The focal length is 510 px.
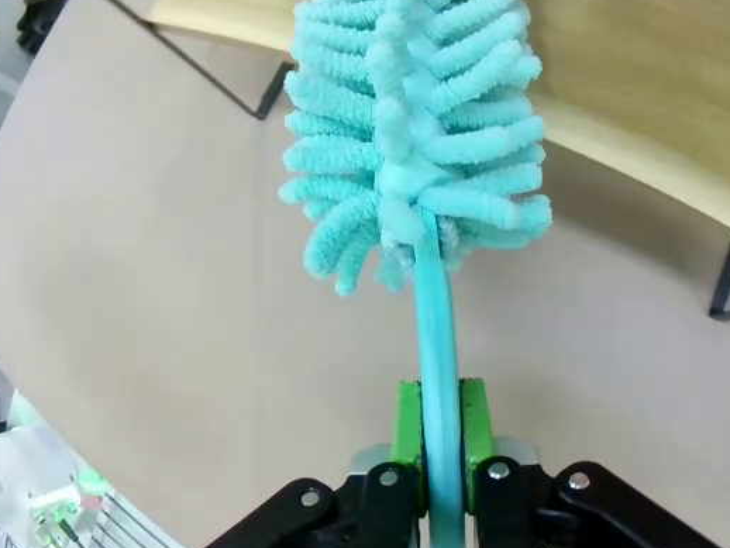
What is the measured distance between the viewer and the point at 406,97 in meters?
0.133

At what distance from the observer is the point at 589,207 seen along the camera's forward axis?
0.317m

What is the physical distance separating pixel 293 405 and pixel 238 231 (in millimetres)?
140

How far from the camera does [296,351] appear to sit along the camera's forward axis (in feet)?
1.205

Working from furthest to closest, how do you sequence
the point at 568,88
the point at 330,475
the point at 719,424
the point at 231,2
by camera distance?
the point at 330,475
the point at 719,424
the point at 231,2
the point at 568,88

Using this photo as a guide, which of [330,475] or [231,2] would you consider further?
[330,475]

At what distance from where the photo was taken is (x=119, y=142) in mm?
446

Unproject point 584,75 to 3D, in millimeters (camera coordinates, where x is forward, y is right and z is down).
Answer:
(176, 85, -77)

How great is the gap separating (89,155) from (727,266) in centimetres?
56.2

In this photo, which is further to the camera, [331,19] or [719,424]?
[719,424]

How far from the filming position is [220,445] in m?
0.378

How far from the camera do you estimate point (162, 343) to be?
15.92 inches

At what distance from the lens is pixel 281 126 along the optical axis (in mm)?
390

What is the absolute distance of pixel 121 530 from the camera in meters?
0.541

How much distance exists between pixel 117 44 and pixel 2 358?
0.372 metres

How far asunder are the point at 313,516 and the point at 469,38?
127 mm

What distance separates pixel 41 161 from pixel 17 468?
37.1cm

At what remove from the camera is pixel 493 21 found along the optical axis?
0.132 m

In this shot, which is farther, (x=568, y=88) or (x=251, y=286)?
(x=251, y=286)

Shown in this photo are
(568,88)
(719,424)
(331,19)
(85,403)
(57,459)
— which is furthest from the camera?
(57,459)

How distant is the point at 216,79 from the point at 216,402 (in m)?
0.272

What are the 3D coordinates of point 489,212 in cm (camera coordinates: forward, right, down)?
(13.2, 3.3, -1.6)

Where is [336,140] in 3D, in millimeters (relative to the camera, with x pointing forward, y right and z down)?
(146, -8, -39)
